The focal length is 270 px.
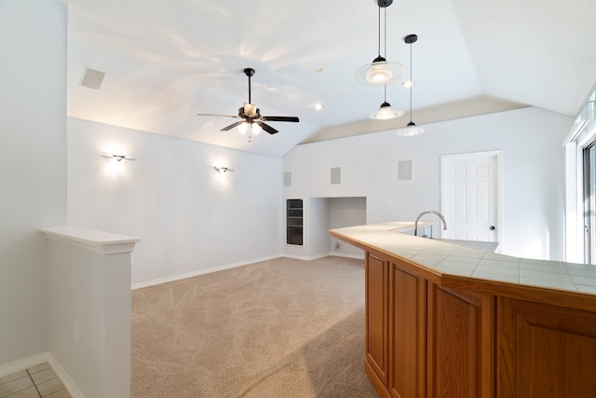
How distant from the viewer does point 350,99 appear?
16.3ft

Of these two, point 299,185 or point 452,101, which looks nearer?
point 452,101

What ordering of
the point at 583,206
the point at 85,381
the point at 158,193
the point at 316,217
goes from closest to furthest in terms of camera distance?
the point at 85,381, the point at 583,206, the point at 158,193, the point at 316,217

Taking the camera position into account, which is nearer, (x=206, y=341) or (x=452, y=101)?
(x=206, y=341)

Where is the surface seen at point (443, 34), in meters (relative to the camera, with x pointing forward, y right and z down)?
(2.97, 1.58, -1.78)

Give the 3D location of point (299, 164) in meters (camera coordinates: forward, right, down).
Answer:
(7.21, 0.04, -0.91)

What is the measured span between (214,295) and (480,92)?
5.53 meters

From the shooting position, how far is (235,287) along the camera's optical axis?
4.67m

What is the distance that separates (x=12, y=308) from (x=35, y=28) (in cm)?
249

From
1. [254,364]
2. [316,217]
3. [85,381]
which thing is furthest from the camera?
[316,217]

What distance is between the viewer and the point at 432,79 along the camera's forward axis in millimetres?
4172

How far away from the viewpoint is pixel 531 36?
2477 millimetres

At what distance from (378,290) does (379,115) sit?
5.23 feet

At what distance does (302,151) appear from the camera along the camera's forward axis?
23.5ft

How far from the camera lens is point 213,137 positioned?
18.6 ft

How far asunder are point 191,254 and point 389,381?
4541 millimetres

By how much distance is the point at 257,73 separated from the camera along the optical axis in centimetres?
390

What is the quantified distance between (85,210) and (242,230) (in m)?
3.06

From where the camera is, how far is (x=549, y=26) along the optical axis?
2.24 m

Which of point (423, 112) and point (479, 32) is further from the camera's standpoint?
point (423, 112)

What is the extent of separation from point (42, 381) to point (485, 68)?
570 cm

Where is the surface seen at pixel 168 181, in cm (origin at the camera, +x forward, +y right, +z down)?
(512, -242, -33)

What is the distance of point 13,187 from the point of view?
2.37 metres
